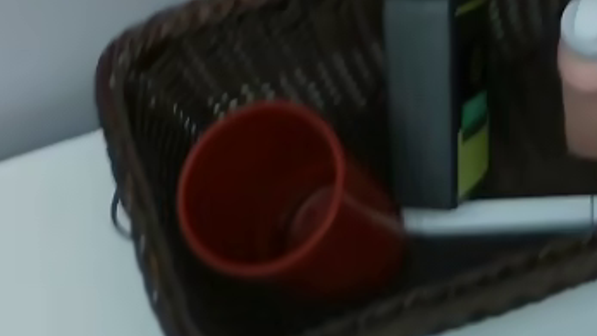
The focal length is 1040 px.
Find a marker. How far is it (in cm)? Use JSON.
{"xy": [530, 214], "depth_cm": 52.0}
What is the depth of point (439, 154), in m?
0.49
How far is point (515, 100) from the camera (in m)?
0.56
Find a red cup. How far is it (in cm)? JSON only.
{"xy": [281, 211], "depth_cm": 52.5}
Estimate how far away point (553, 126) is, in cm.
55.7
